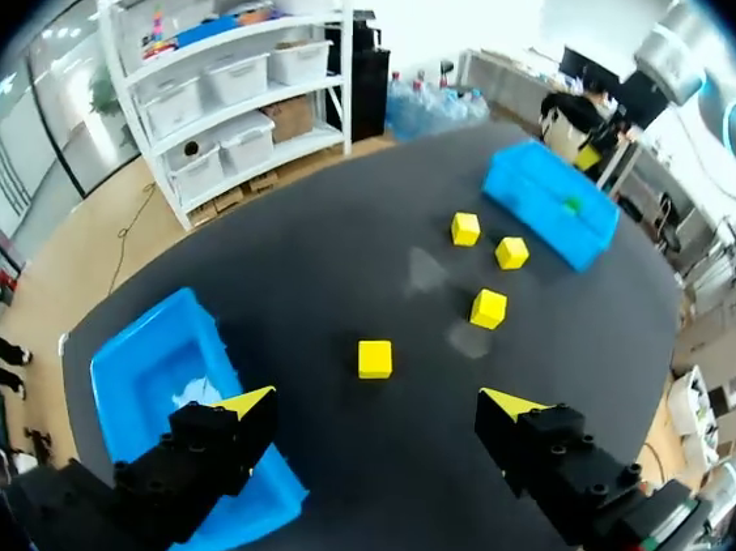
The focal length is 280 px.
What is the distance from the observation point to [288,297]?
30.6 cm

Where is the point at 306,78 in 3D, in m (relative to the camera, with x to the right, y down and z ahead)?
(-0.327, -1.036, 1.150)

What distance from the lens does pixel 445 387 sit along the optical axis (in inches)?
10.02

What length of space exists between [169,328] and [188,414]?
0.772ft

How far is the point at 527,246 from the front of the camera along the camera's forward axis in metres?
0.367

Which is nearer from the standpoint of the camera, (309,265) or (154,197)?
(309,265)

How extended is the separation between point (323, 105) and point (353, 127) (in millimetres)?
281

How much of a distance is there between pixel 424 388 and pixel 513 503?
16.8 centimetres

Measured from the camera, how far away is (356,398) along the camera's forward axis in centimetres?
24.7

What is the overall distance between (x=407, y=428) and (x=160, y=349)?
0.936 feet

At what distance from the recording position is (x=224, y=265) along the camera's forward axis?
328 millimetres

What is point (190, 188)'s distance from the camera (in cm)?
118.7

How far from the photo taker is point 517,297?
31.6cm

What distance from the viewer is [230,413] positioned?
0.234 feet

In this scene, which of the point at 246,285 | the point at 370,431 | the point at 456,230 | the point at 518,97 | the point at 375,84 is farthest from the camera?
the point at 518,97

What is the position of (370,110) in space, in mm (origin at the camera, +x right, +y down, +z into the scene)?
(9, -1093, 1583)

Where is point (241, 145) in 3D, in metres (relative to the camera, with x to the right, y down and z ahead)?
(-0.658, -0.683, 1.210)

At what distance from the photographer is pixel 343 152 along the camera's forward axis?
1.679 m

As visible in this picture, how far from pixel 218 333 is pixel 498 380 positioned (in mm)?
316

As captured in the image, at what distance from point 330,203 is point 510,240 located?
0.849ft

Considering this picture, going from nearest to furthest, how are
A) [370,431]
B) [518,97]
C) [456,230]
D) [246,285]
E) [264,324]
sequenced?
[370,431], [264,324], [246,285], [456,230], [518,97]

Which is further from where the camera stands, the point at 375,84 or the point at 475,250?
the point at 375,84

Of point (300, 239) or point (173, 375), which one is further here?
point (300, 239)
